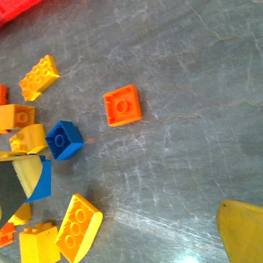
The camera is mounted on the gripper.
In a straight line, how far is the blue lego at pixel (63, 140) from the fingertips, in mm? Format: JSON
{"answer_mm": 145}
